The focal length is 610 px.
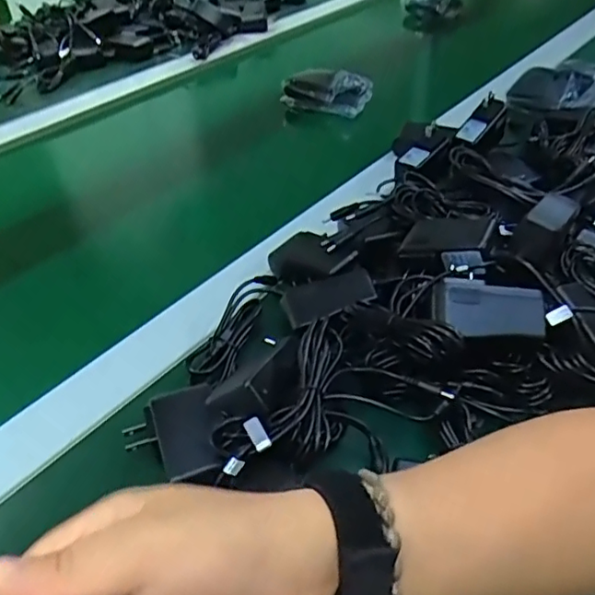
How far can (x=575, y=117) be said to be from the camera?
0.71 m

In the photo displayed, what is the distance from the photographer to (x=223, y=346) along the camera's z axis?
44.2 centimetres

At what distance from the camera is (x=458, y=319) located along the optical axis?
38.4 centimetres

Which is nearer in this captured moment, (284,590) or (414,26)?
(284,590)

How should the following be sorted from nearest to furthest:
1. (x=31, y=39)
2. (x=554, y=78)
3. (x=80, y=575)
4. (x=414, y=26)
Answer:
(x=80, y=575) < (x=554, y=78) < (x=31, y=39) < (x=414, y=26)

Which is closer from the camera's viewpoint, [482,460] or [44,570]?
[44,570]

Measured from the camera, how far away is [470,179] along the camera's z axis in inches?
21.23

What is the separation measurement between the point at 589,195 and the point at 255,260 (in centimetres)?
29.1

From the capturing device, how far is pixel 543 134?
0.66 metres

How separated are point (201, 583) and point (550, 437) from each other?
0.613ft

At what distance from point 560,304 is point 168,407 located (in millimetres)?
263

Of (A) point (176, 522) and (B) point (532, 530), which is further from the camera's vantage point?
(B) point (532, 530)

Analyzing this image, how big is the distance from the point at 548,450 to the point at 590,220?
28.9 cm

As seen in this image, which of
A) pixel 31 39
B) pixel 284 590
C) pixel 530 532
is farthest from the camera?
pixel 31 39

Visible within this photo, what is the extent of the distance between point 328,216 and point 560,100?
0.40 meters

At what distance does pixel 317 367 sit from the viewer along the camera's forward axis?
36.0 cm

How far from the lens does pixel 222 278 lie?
53.3cm

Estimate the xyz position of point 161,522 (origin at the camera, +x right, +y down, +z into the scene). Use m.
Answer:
(-0.045, 0.074, 0.199)

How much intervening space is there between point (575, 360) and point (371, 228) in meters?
0.20

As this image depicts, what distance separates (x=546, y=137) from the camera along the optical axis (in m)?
0.66

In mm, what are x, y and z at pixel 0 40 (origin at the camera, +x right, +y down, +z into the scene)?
(-500, -431, 1021)

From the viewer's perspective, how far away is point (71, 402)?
0.46 m

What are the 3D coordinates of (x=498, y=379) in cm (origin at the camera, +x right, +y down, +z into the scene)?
(12.9, 5.3, 38.8)
